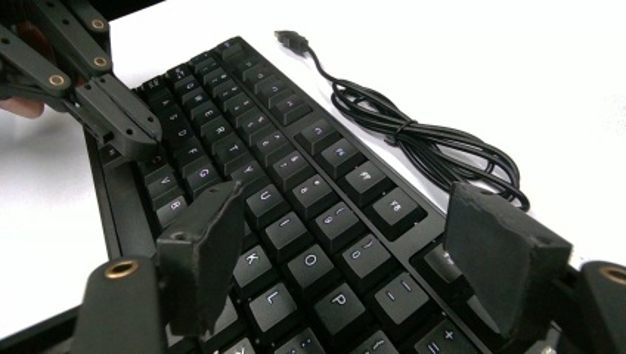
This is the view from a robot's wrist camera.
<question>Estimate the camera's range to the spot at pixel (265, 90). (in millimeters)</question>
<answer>Roughly 192 millimeters from the viewpoint.</answer>
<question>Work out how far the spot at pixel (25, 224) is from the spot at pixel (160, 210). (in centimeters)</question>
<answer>The distance is about 10.2 centimeters.</answer>
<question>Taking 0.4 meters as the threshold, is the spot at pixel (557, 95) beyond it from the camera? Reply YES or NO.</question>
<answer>NO</answer>
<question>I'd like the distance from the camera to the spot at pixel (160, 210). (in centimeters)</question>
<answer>Maybe 15.3 centimeters.</answer>
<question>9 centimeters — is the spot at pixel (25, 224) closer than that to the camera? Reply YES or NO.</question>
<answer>NO</answer>
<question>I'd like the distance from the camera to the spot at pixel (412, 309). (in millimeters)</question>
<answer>Looks like 104 millimeters.</answer>
